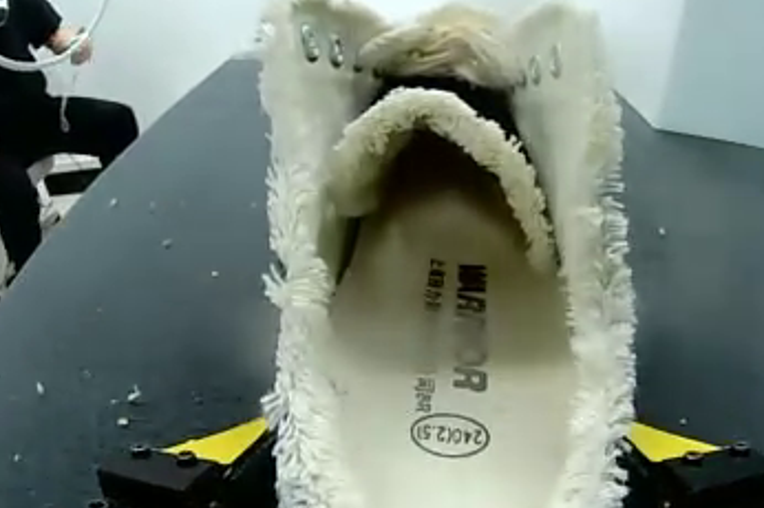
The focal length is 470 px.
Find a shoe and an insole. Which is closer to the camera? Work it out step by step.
Shoe: at (447, 180), depth ≈ 15.6 cm
Insole: at (438, 367), depth ≈ 11.0 cm
Depths: 11.0 < 15.6
Closer to the camera: insole
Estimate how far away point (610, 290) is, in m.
0.088
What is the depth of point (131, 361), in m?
0.130
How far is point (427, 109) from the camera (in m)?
0.107
